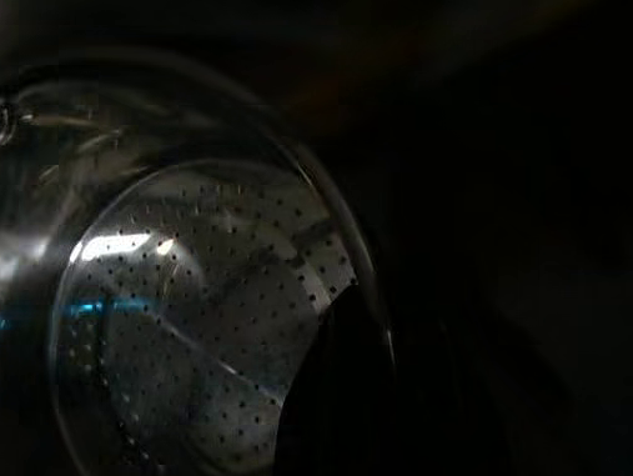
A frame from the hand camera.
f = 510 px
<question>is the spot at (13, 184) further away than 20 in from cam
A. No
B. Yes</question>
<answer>A</answer>
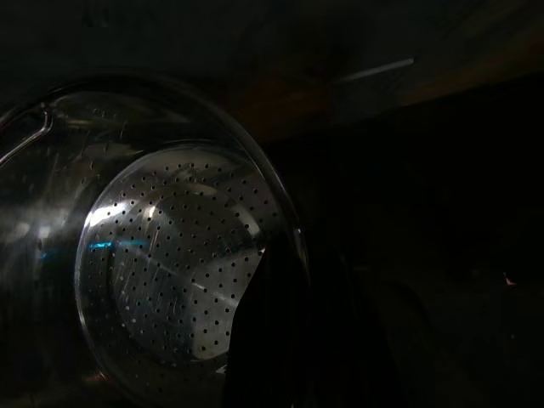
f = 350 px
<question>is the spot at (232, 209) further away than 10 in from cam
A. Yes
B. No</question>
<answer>B</answer>
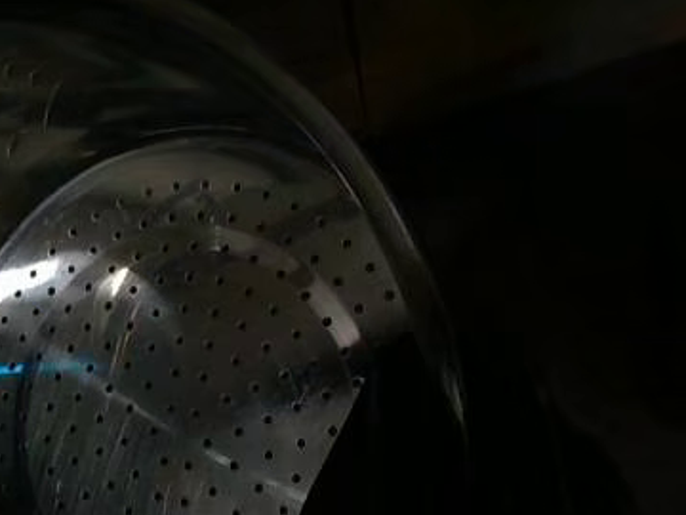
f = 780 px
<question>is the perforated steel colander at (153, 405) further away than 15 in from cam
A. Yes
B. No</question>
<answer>B</answer>
